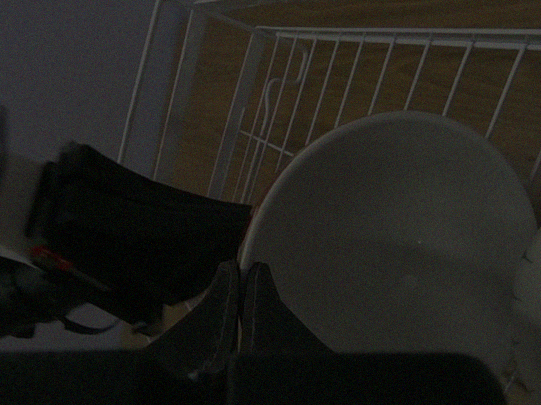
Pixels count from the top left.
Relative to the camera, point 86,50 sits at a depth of 70.7 cm.
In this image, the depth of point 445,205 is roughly 17.6 cm.
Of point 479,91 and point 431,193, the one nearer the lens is point 431,193.
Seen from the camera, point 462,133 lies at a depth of 14.9 cm.
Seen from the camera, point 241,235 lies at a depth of 24.7 cm.
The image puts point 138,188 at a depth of 23.1 cm.
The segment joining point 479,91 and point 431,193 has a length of 11.3 cm.
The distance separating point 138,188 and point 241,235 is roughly 6.1 cm.
